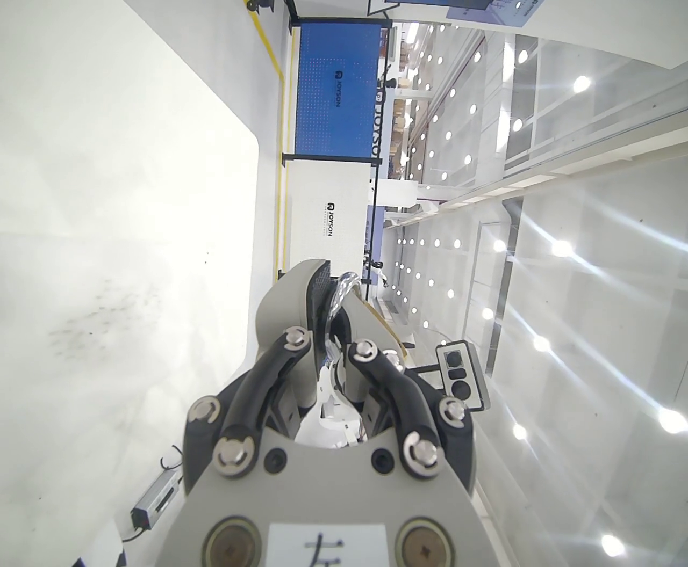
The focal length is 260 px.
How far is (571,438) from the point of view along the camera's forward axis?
5.273 metres

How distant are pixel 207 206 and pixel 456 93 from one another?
1044.7cm

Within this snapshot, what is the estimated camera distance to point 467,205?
8.186 metres

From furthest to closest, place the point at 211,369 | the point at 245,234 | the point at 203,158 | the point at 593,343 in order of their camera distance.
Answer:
the point at 593,343 → the point at 245,234 → the point at 211,369 → the point at 203,158

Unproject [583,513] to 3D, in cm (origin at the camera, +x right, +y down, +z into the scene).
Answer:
(526.0, 482.1, 467.0)

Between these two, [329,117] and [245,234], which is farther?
[329,117]

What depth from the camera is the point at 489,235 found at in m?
7.596

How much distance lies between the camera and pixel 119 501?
30.7cm

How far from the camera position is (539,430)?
19.334ft

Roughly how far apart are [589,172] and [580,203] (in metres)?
0.720

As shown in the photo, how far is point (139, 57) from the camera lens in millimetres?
262

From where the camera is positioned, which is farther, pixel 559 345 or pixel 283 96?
pixel 559 345

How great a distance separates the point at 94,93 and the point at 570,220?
26.873 feet

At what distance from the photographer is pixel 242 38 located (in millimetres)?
1777

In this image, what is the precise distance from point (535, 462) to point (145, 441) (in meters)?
8.552

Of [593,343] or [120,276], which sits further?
[593,343]

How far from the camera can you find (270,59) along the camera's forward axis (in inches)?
91.75

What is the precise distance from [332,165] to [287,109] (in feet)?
2.629

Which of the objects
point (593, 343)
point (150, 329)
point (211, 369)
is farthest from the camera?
point (593, 343)

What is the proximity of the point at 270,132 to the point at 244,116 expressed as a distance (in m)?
0.605

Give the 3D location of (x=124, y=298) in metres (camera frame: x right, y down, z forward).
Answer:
(-0.245, 0.016, 0.290)

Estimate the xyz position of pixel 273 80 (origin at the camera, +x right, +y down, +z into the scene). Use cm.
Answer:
(-59.7, -202.9, 246.2)

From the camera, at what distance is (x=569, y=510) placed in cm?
493.4
